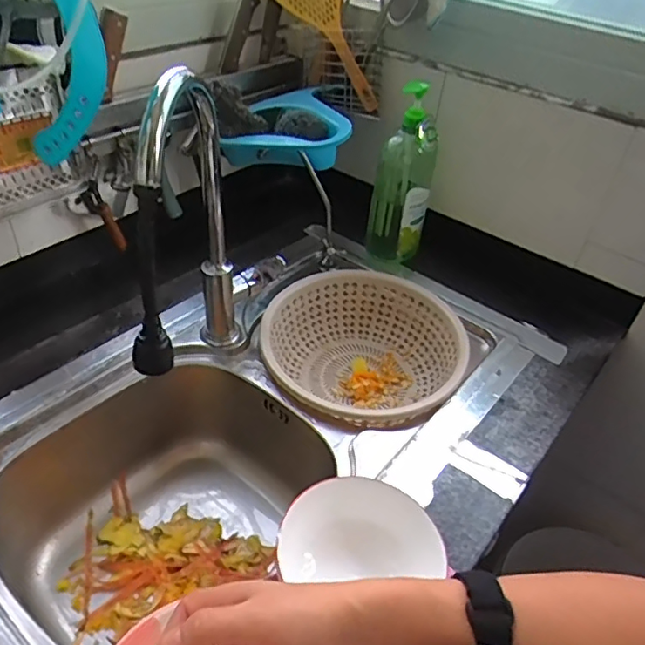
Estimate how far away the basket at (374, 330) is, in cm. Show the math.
Edges: (258, 346), (469, 346)
Physical size ~ 32.1 cm
Size in the image = 469 - 258 = 211 px
Focal length ~ 550 px
Distance = focal length * physical size / size in the image = 550 * 32.1 / 211 = 83.7 cm
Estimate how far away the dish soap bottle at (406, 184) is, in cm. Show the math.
Edges: (422, 80), (388, 263)
Physical size ~ 31.0 cm
Size in the image = sqrt((422 - 388)**2 + (263 - 80)**2) = 186 px
Distance = focal length * physical size / size in the image = 550 * 31.0 / 186 = 91.7 cm
